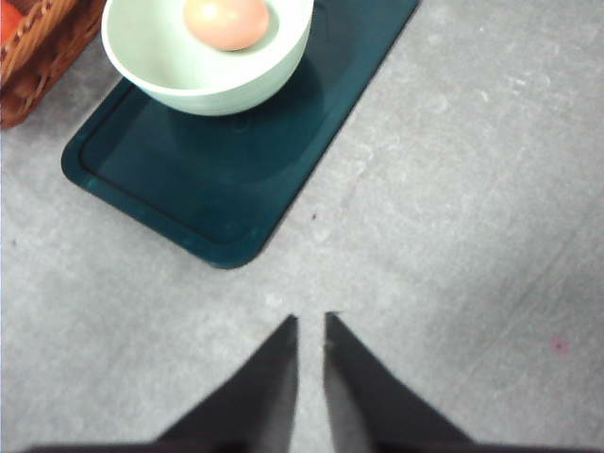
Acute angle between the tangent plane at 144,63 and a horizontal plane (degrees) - 61°
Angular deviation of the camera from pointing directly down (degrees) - 20°
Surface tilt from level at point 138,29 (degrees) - 64°
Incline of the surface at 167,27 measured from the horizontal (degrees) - 49°
